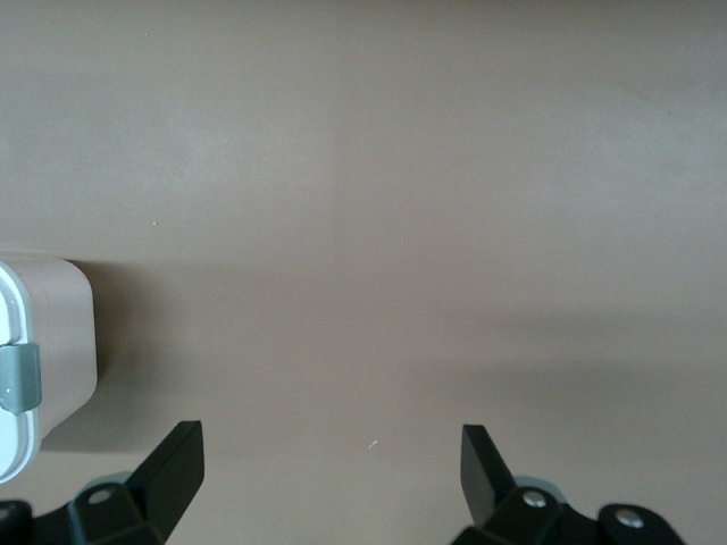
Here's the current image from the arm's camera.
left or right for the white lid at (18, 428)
Left.
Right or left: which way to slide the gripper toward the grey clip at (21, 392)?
Left.
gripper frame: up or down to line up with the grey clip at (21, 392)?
Down.
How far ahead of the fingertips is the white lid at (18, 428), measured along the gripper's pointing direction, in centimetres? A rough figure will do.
25 cm.
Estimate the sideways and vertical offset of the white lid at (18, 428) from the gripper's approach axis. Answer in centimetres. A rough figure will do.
Left by 33 cm, then down by 12 cm.
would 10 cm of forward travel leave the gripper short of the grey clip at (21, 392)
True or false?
True.
